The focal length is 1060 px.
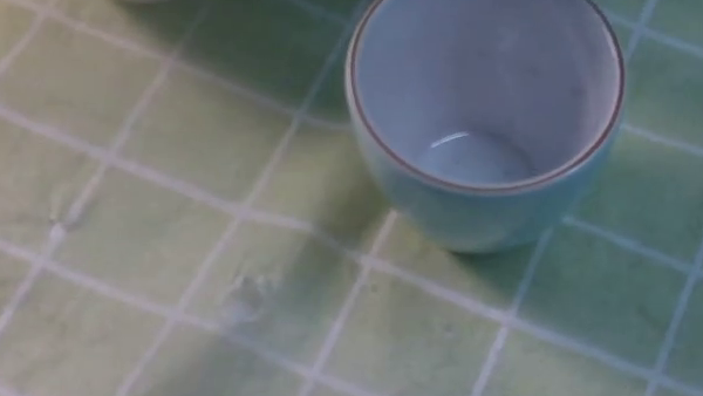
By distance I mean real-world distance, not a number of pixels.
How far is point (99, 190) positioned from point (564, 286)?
0.498ft

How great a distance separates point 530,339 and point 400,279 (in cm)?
4.5

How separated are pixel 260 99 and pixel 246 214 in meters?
0.04

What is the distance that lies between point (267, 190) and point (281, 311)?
42 mm

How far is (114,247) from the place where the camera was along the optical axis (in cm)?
34.6

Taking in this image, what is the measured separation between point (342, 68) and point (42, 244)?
0.11 meters

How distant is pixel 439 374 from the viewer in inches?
12.59

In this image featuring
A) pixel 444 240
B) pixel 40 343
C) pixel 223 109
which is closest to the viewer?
pixel 444 240

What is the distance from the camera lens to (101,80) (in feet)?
1.22

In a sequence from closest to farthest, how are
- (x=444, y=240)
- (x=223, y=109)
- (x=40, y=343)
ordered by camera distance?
(x=444, y=240), (x=40, y=343), (x=223, y=109)

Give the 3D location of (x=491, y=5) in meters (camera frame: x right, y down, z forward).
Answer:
(0.039, -0.055, 0.300)

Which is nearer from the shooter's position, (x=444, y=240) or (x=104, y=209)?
(x=444, y=240)

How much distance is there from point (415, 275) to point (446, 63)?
6.7 centimetres

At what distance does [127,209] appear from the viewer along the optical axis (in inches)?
13.85

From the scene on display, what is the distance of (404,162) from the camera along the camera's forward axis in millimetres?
268

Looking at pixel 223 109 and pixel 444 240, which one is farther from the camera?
pixel 223 109

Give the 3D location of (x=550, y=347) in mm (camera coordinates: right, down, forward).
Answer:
(61, 46, 321)

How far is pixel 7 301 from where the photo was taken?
0.34 m

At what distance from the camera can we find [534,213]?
0.28 m

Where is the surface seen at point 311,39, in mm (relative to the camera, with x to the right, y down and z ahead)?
(-13, -55, 374)

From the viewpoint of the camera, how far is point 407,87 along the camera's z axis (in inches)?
12.26

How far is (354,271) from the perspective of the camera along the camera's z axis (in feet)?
1.10

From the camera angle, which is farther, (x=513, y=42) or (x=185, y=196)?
(x=185, y=196)
